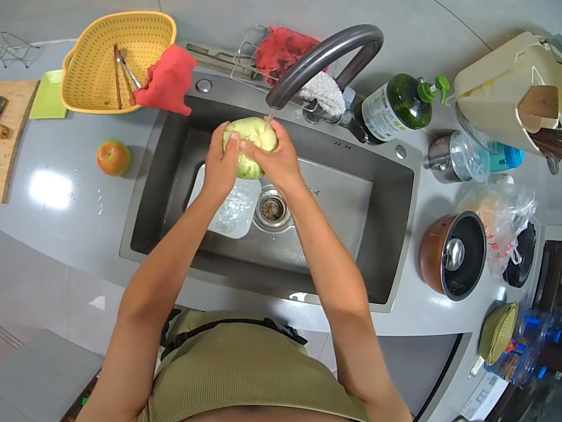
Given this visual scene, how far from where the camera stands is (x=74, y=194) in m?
0.42

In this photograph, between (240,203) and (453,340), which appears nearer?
(240,203)

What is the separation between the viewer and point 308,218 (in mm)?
385

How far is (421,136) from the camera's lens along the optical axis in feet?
2.00

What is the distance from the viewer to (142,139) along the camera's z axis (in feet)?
1.50

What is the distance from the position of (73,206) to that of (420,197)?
852mm

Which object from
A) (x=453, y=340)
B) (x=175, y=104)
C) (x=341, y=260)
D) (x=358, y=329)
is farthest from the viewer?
(x=453, y=340)

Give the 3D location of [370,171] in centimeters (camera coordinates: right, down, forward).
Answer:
(29.8, -12.7, 79.8)

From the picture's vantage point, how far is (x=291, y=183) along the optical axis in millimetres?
386

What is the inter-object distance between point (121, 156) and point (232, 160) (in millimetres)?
230

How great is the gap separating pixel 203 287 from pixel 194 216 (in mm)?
204

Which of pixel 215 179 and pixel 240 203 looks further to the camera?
pixel 240 203

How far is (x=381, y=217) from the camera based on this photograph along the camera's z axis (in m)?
0.71

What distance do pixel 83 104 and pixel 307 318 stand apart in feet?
2.26

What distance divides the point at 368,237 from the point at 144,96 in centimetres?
70.0

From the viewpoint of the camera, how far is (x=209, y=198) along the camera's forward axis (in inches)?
14.45

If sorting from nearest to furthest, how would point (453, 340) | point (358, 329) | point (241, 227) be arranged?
point (358, 329)
point (241, 227)
point (453, 340)

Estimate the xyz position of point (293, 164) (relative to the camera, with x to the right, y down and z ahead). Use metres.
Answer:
(0.021, -0.073, 0.400)

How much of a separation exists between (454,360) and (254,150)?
106.6cm

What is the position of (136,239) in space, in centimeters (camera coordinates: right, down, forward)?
(-29.4, 5.9, 45.9)

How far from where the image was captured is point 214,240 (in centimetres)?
67.2

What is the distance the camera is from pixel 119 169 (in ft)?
1.37

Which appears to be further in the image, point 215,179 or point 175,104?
point 175,104
